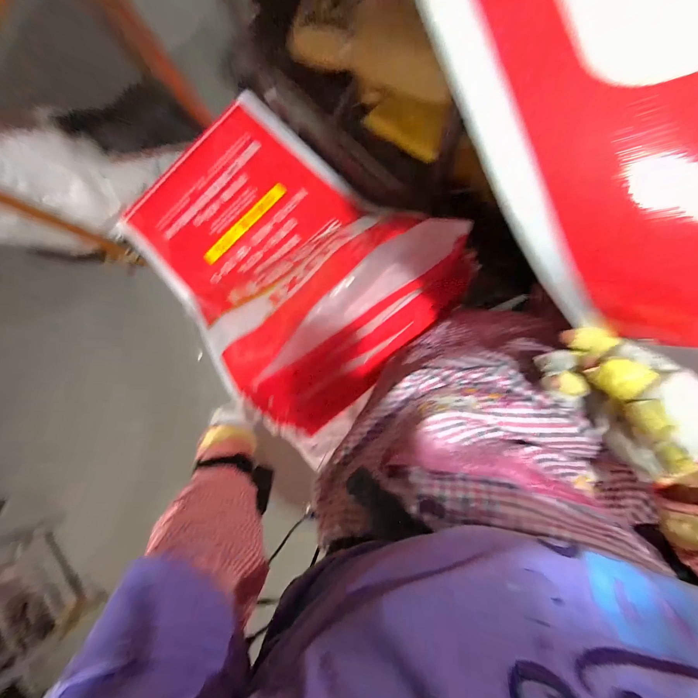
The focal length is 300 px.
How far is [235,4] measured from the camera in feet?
2.401

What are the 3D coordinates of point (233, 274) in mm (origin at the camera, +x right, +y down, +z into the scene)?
(-339, -218, 869)

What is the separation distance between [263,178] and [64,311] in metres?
0.995

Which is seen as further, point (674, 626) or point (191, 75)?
point (191, 75)

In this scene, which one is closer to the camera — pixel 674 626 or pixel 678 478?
pixel 674 626

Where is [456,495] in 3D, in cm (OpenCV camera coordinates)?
(8.4, 11.5, 23.2)

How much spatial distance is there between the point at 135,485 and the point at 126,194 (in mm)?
1475

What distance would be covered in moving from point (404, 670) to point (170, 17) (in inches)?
65.33

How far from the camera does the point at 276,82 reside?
0.764 meters

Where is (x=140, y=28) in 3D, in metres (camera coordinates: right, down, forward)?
(-0.679, -1.047, 0.963)

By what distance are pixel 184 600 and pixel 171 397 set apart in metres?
1.793

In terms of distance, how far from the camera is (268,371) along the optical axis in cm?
48.0

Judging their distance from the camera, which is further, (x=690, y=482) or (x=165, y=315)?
(x=165, y=315)

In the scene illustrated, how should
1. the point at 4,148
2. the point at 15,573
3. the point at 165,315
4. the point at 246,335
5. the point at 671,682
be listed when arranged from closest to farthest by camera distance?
the point at 671,682 → the point at 246,335 → the point at 4,148 → the point at 15,573 → the point at 165,315

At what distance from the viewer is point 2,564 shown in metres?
1.018

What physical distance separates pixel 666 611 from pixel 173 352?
76.31 inches

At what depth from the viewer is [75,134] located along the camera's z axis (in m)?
0.846

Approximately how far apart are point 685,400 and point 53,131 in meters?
1.341

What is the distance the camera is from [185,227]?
91.2cm

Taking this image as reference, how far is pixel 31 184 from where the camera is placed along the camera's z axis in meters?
0.736

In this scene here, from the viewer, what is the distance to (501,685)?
0.345 feet

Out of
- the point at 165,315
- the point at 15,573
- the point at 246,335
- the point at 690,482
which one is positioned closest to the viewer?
the point at 690,482

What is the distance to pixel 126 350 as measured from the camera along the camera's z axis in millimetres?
1475
